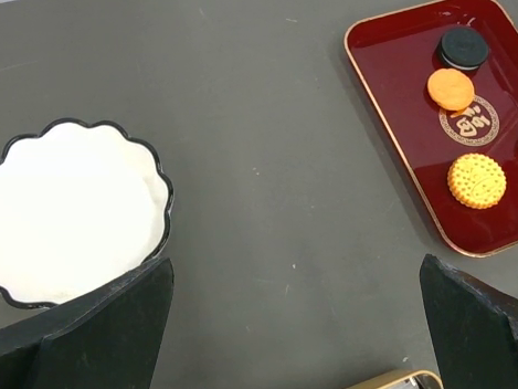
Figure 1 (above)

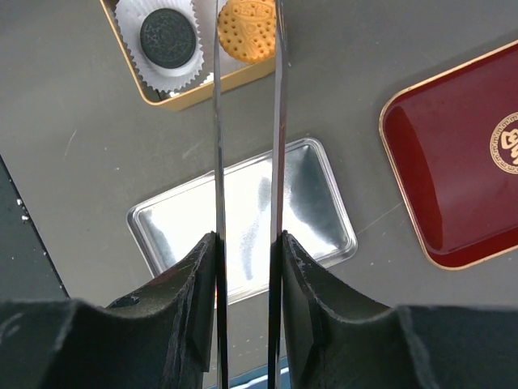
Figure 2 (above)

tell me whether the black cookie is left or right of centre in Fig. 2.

left

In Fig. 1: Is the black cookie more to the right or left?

right

